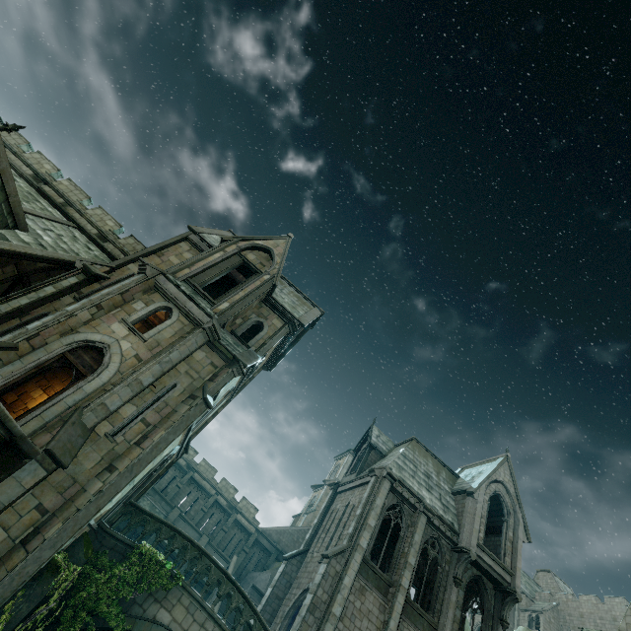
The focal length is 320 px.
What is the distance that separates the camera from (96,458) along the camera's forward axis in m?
11.1

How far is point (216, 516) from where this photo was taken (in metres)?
32.4

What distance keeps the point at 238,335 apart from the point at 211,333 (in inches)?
118

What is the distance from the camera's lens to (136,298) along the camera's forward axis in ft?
48.2

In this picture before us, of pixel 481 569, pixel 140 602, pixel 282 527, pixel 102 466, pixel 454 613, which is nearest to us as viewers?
pixel 102 466

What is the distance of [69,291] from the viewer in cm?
1516

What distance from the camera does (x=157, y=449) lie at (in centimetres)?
1162

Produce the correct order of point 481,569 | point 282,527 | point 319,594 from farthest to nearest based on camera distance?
1. point 282,527
2. point 481,569
3. point 319,594

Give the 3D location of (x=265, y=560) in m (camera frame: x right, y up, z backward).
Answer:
(-5.06, -24.90, -32.06)

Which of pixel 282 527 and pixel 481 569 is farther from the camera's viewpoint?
pixel 282 527

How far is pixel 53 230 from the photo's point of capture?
17.4 m

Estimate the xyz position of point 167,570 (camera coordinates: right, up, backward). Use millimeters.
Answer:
(-5805, -9971, -12344)

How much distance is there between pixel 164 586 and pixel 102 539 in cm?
303

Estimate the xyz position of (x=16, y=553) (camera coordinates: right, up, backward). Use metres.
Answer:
(-8.45, -6.73, -8.91)

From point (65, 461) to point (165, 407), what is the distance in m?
3.59

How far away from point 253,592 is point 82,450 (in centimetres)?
2594

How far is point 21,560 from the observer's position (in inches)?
343

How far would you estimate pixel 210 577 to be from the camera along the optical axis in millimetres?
13266

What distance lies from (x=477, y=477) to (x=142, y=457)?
25250 mm

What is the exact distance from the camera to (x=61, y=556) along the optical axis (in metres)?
10.1

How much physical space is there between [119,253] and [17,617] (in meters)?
17.0

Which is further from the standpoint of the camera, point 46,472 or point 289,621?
point 289,621

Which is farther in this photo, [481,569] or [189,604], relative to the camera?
[481,569]
